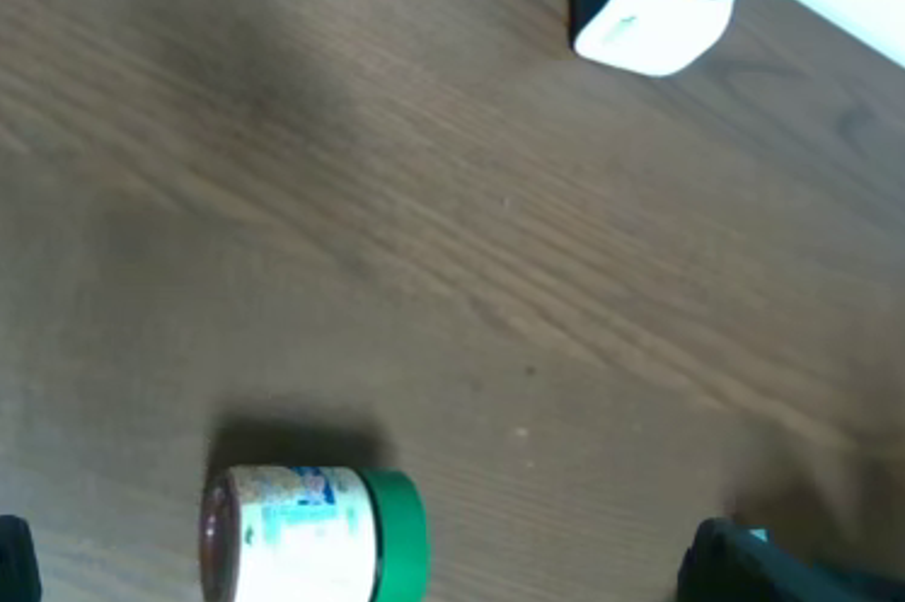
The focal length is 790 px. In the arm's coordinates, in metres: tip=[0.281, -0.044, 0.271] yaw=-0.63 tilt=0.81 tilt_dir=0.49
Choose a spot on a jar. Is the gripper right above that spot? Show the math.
Jar: at (310, 550)
Going straight down, the gripper lands at: (86, 503)
Gap right in the image: about 0.080 m
Gap up in the image: about -0.016 m
Image right, in the arm's axes = (cos(yaw), sin(yaw)) = (cos(-0.63), sin(-0.63)) = (0.808, -0.589)
Image up, in the arm's axes = (-sin(yaw), cos(yaw)) = (0.589, 0.808)
Move = gap right * image right + gap up * image up = 0.080 * (0.808, -0.589) + (-0.016) * (0.589, 0.808) = (0.055, -0.060) m
Goal = tip + move = (0.281, -0.044) + (0.055, -0.060) = (0.336, -0.104) m
Length of the move = sqrt(0.055^2 + (-0.060)^2) = 0.081 m
Lined up (within 0.02 m)? 0.081 >= 0.02, so no
